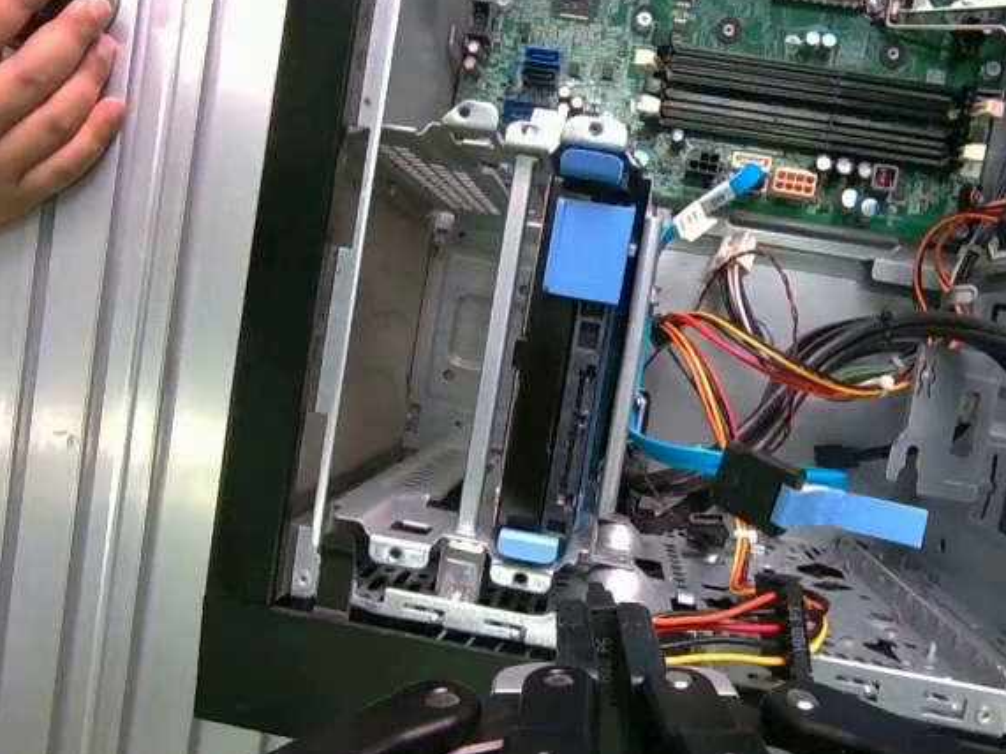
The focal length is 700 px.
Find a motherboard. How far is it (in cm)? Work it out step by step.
Location: (739, 48)
Opposite edges: (471, 27), (999, 99)
Size in the image = sqrt((999 - 471)^2 + (99 - 27)^2) = 533 px
Real size ≈ 23.8 cm
Distance from the camera = focal length * real size / size in the image = 700 * 23.8 / 533 = 31.3 cm
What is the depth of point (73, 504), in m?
0.38
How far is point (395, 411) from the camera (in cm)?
32.6
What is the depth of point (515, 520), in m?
0.20
